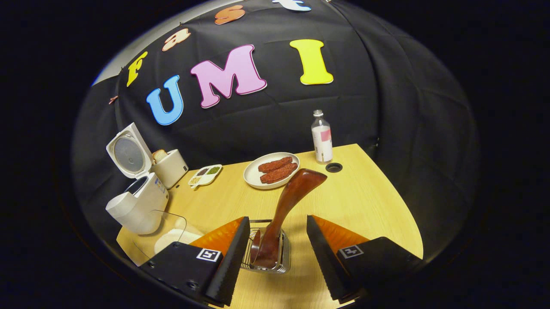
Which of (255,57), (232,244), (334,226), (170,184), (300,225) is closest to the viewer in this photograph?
(232,244)

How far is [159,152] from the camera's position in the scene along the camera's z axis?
1.803ft

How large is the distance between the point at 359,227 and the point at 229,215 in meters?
0.320

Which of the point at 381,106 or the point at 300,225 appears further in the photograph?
the point at 381,106

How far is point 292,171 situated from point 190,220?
38.3 centimetres

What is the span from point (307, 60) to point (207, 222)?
0.799m

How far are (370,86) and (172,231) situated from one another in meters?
1.073

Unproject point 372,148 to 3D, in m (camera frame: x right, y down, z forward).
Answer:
(0.575, -0.062, 0.670)

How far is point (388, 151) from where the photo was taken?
0.565m

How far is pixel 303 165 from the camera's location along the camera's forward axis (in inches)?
18.57

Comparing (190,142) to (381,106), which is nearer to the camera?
(381,106)

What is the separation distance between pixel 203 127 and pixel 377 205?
2.636ft

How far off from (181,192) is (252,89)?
2.054 ft

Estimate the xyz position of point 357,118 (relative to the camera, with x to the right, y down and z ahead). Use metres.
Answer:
(0.421, -0.228, 0.591)

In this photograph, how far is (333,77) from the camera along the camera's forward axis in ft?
1.625

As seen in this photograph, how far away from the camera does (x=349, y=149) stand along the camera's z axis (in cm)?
47.7

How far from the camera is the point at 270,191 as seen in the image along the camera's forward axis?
39.3 centimetres

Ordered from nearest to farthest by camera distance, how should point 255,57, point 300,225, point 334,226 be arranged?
1. point 334,226
2. point 300,225
3. point 255,57

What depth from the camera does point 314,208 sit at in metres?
0.289

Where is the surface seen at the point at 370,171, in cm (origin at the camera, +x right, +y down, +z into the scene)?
(28.2, 4.4, 33.6)

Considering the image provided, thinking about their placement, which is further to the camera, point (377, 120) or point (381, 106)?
point (377, 120)

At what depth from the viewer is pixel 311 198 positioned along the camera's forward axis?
0.322m

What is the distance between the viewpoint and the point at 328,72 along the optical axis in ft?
1.593
